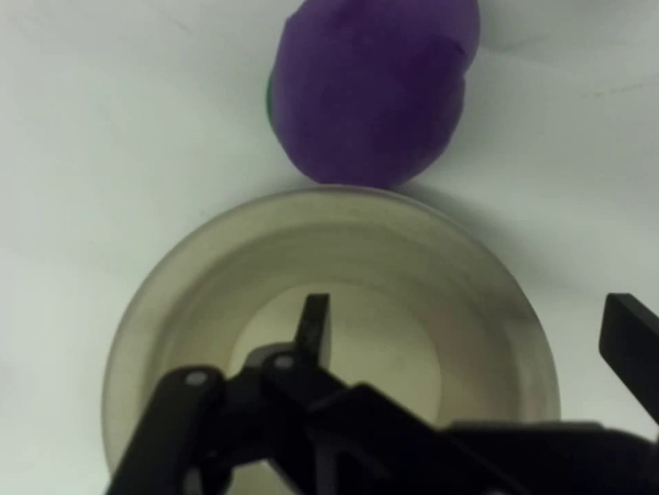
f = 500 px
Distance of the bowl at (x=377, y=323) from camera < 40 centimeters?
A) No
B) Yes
B
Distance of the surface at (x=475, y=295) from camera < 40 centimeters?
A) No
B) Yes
B
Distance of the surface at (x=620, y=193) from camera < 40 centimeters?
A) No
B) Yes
B
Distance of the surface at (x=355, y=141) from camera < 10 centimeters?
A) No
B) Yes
A
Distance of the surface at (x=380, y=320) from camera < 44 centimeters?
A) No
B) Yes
B
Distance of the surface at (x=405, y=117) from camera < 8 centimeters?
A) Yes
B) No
B
